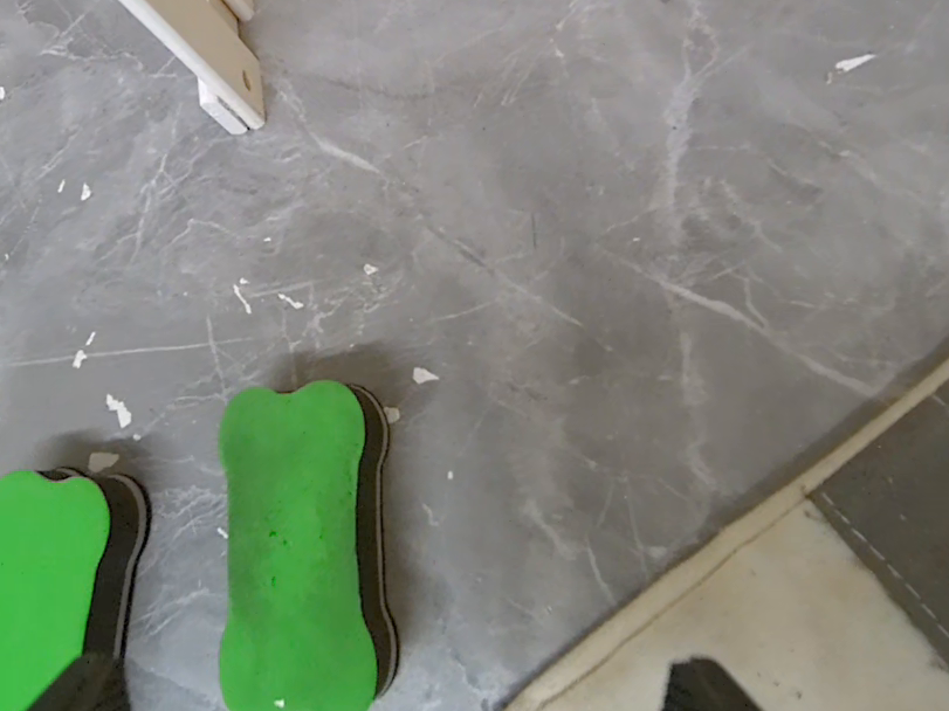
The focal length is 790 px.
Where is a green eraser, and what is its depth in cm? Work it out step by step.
Position in the image: (313, 648)
Edge pixels: (228, 554), (383, 554)
Apparent size = 383 - 228 = 155 px
Real size ≈ 3.7 cm
Depth = focal length · real size / apparent size = 790 · 3.7 / 155 = 18.9 cm
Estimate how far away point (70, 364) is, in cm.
23.9
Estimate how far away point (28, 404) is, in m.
0.239
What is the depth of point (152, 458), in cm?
22.4
